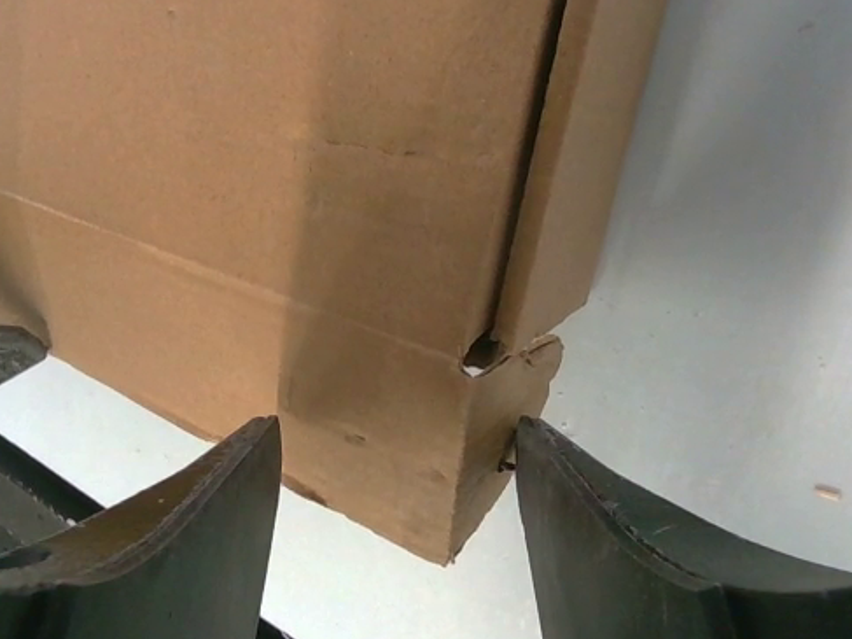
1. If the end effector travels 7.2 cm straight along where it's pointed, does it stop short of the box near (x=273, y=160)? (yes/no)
No
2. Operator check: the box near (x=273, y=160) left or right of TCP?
Left, no doubt.
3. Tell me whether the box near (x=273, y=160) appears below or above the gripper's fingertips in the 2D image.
The box near (x=273, y=160) appears above the gripper's fingertips in the 2D image.
